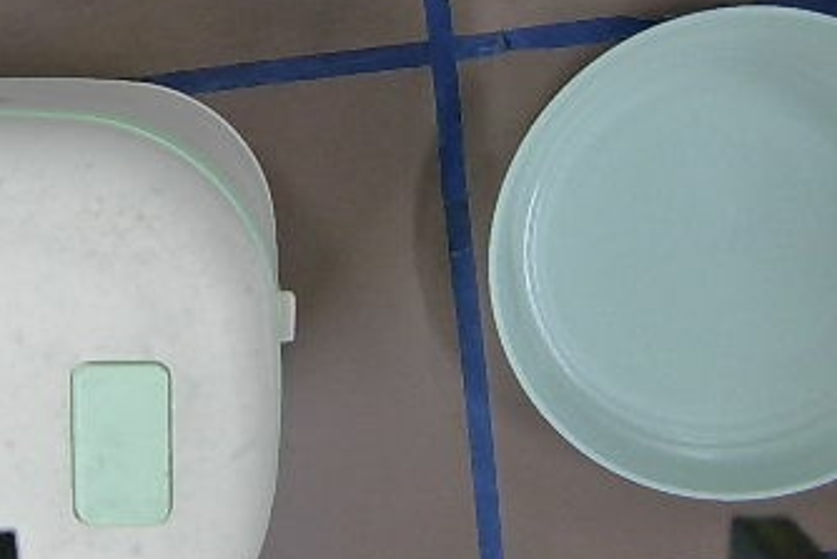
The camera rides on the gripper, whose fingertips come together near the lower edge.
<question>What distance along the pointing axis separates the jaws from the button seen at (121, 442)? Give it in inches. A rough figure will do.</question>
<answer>Approximately 6 inches.</answer>
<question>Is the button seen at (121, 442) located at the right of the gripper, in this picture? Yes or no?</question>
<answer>No.</answer>
